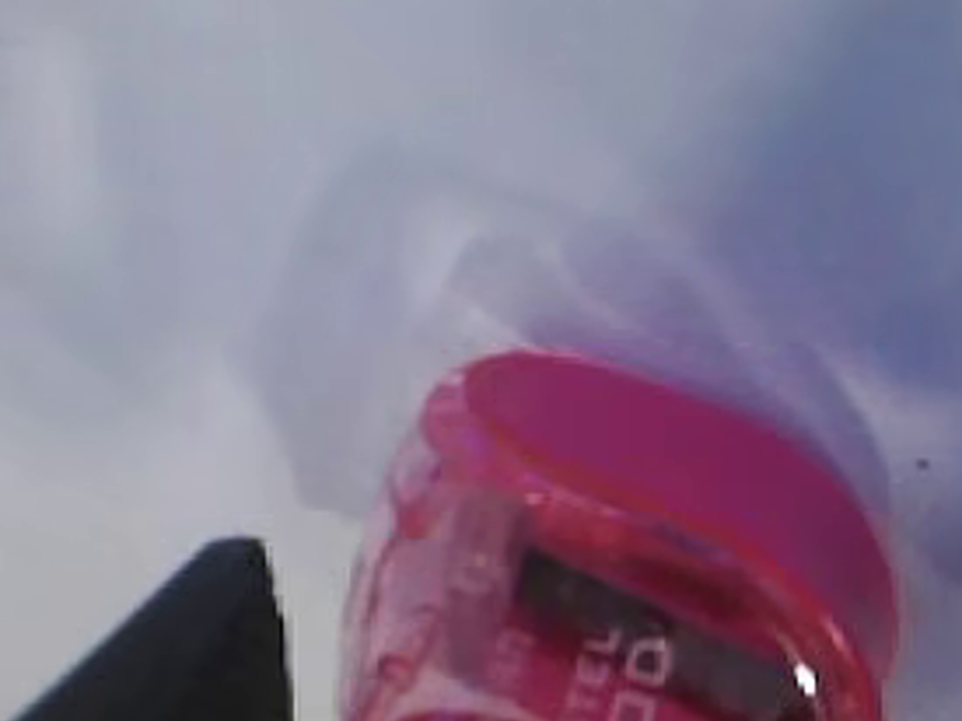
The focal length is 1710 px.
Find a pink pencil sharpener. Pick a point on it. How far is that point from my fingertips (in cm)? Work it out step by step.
Where the fingertips would meet: at (655, 581), depth ≈ 12.1 cm
Pink pencil sharpener: at (613, 684), depth ≈ 12.0 cm
Forward = object depth − fingertip depth = 12.0 − 12.1 = -0.1 cm
Right of the fingertips ≈ -0.3 cm
Down from the fingertips ≈ 0.7 cm
Distance = √(forward² + right² + down²) = √((-0.1)² + (-0.3)² + 0.7²) = 0.8 cm
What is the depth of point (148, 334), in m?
0.138
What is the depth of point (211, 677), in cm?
10.0
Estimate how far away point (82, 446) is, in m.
0.143
